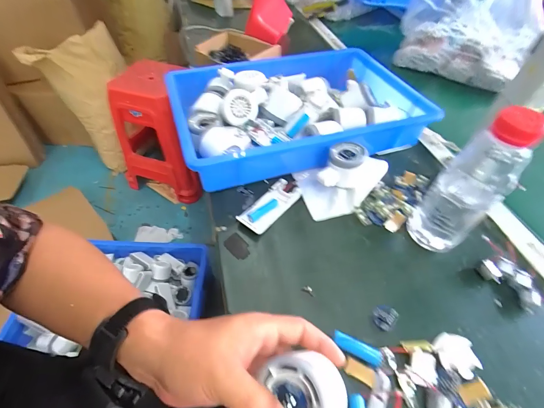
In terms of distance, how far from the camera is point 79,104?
127.4 centimetres

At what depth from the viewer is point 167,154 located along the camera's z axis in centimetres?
119.2

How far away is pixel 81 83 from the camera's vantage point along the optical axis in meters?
1.206

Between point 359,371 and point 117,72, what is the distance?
54.49 inches

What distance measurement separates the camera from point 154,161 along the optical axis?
1.242 meters

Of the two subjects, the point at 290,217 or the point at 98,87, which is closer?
the point at 290,217

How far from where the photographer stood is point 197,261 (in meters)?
1.003

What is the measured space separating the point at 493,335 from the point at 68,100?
162.3 cm

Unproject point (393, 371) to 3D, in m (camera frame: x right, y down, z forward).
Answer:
(0.127, 0.175, 0.295)

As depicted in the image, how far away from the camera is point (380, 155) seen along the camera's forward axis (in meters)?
0.515

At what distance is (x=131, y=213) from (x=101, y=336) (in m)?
1.193

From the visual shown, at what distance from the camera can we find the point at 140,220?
51.11 inches

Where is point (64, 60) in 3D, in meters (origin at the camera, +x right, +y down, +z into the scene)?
(-0.846, -0.585, 1.152)

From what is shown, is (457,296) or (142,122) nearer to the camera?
(457,296)

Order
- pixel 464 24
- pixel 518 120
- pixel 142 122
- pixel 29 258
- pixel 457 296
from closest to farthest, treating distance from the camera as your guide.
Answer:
1. pixel 518 120
2. pixel 29 258
3. pixel 457 296
4. pixel 464 24
5. pixel 142 122

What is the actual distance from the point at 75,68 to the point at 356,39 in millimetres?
1124

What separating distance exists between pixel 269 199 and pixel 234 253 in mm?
98

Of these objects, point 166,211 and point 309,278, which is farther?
point 166,211

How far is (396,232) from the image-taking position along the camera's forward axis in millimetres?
409

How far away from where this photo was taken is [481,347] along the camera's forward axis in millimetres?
315

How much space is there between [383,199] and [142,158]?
1.127m

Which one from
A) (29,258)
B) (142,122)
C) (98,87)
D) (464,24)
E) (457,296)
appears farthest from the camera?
(98,87)

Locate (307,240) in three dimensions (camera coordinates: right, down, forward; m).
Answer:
(0.048, 0.049, 0.386)
